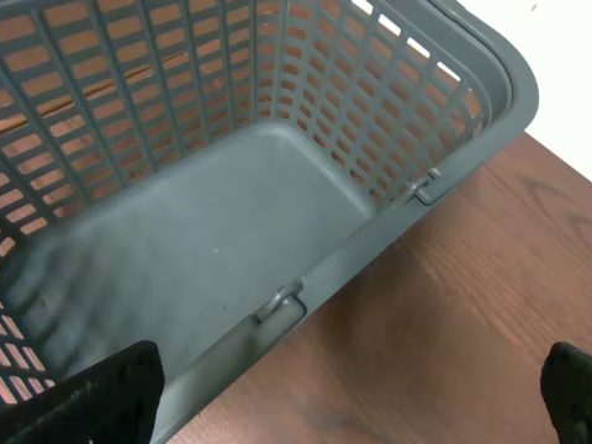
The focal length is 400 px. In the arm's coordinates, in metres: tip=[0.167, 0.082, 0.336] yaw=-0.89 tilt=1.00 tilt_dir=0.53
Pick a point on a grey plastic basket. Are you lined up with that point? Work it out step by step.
Grey plastic basket: at (304, 112)
Going straight down, the gripper lands at: (265, 431)
Gap right in the image ≈ 0.005 m
Gap up in the image ≈ 0.351 m
Image right, in the arm's axes = (cos(yaw), sin(yaw)) = (cos(-0.89), sin(-0.89)) = (0.629, -0.777)
Image up, in the arm's axes = (-sin(yaw), cos(yaw)) = (0.777, 0.629)
Move = gap right × image right + gap up × image up = 0.005 × (0.629, -0.777) + 0.351 × (0.777, 0.629) = (0.276, 0.217) m
Goal = tip + move = (0.167, 0.082) + (0.276, 0.217) = (0.443, 0.299) m
Length of the move = √(0.276² + 0.217²) = 0.351 m
Lined up (within 0.02 m)? 0.351 ≥ 0.02, so no
